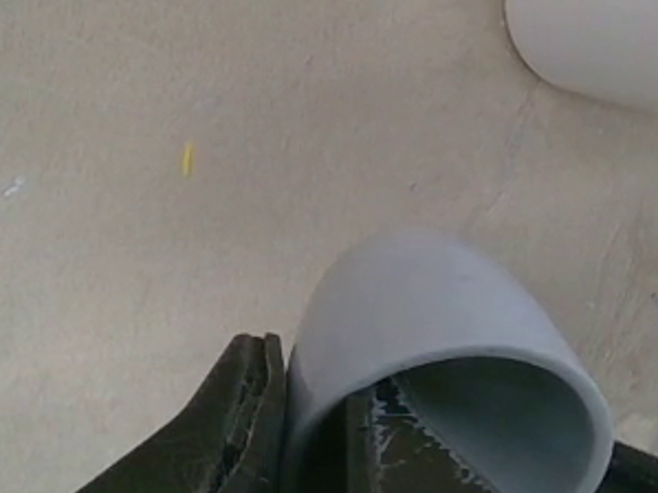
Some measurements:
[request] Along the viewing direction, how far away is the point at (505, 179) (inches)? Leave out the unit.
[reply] 11.9
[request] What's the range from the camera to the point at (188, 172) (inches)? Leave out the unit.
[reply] 10.5
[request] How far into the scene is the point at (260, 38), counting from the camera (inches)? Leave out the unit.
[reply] 10.5
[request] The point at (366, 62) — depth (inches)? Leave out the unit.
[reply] 11.0
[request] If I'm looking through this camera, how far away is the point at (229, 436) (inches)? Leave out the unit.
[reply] 3.9
